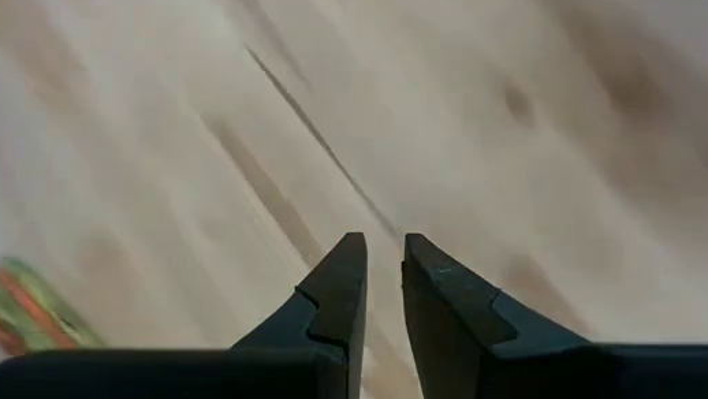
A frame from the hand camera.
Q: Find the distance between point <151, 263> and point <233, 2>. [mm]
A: 152 mm.
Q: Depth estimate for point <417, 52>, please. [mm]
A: 211 mm.
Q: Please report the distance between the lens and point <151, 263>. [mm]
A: 251 mm.
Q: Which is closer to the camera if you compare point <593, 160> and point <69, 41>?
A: Point <593, 160>.
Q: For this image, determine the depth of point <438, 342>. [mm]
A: 81 mm.
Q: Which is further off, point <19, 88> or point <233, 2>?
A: Point <19, 88>.
